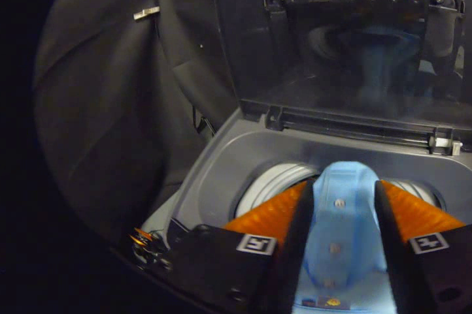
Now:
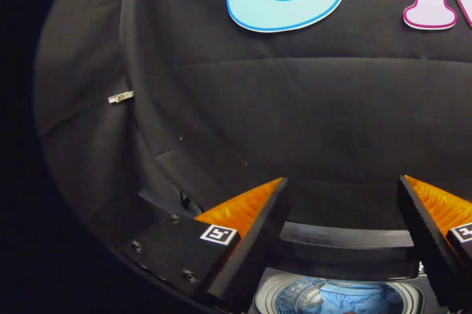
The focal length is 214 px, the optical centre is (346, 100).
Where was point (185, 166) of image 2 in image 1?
[202, 76]
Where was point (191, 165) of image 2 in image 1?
[208, 74]
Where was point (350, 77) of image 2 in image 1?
out of view
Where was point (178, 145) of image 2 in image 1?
[198, 54]
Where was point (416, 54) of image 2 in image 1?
out of view
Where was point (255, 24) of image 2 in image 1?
out of view
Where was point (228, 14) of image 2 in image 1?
out of view
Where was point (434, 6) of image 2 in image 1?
out of view
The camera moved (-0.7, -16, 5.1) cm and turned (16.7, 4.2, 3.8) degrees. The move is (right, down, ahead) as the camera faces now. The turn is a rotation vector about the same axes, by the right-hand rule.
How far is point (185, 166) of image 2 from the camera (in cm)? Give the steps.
Same point in image 1: (202, 76)
Lens distortion: too large to triangulate
Estimated depth ≈ 61.8 cm
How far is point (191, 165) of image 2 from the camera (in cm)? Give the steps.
Same point in image 1: (208, 74)
Lens distortion: too large to triangulate
Estimated depth ≈ 61.6 cm
